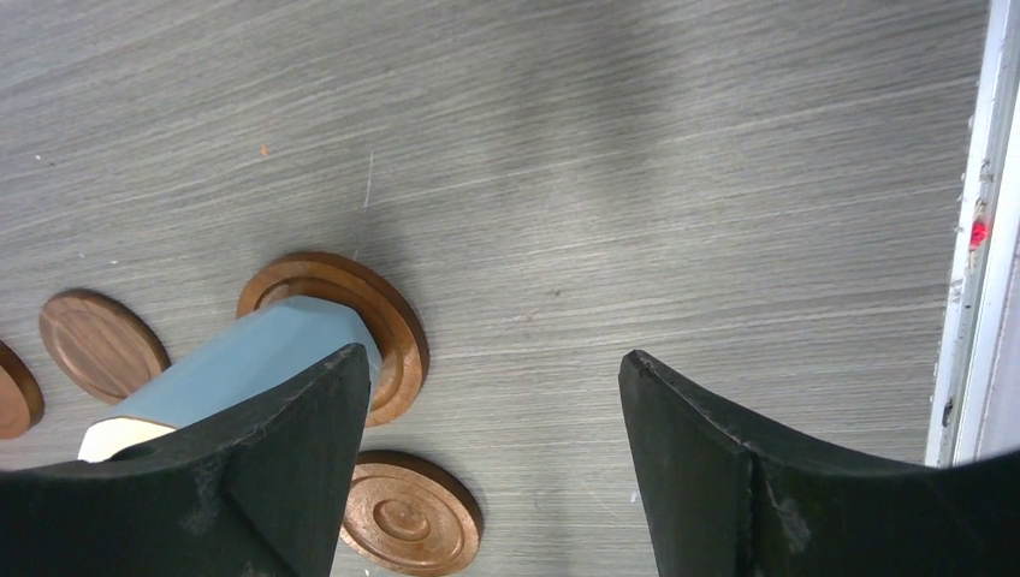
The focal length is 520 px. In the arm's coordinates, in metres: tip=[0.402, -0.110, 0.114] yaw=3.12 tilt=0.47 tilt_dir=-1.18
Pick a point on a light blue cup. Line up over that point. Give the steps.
Light blue cup: at (282, 337)
Spot straight below the gripper: (540, 240)
Error right in the image ≈ -0.102 m
Error up in the image ≈ -0.031 m
Image right, in the arm's axes = (cos(yaw), sin(yaw)) = (cos(3.12), sin(3.12)) = (-1.000, 0.022)
Image up, in the arm's axes = (-sin(yaw), cos(yaw)) = (-0.022, -1.000)
Move = error right · image right + error up · image up = -0.102 · (-1.000, 0.022) + (-0.031) · (-0.022, -1.000) = (0.103, 0.029) m
Goal = tip + move = (0.402, -0.110) + (0.103, 0.029) = (0.505, -0.081) m
Length of the move = √(0.103² + 0.029²) = 0.107 m
Lined up to begin with (within 0.02 m)? 0.107 ≥ 0.02, so no
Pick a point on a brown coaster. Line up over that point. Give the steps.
Brown coaster: at (320, 275)
Spot straight below the gripper: (540, 240)
Error right in the image ≈ -0.110 m
Error up in the image ≈ -0.024 m
Image right, in the arm's axes = (cos(yaw), sin(yaw)) = (cos(3.12), sin(3.12)) = (-1.000, 0.022)
Image up, in the arm's axes = (-sin(yaw), cos(yaw)) = (-0.022, -1.000)
Move = error right · image right + error up · image up = -0.110 · (-1.000, 0.022) + (-0.024) · (-0.022, -1.000) = (0.111, 0.022) m
Goal = tip + move = (0.402, -0.110) + (0.111, 0.022) = (0.513, -0.088) m
Length of the move = √(0.111² + 0.022²) = 0.113 m
Lined up to begin with (within 0.02 m)? 0.113 ≥ 0.02, so no
